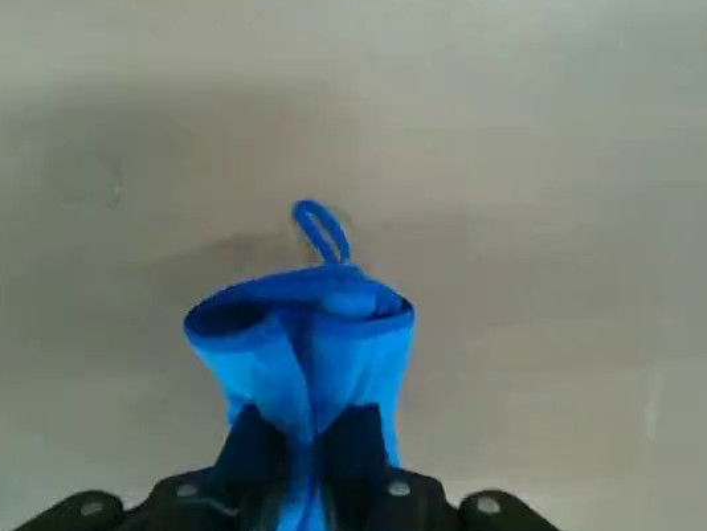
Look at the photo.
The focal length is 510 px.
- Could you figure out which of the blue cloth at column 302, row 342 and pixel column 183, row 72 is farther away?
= pixel column 183, row 72
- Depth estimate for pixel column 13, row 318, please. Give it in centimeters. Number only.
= 23.4
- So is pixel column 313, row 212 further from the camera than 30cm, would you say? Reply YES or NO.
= NO
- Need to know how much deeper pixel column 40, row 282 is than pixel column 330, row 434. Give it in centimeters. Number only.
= 10.4
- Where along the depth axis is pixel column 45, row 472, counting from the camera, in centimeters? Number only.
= 26.8
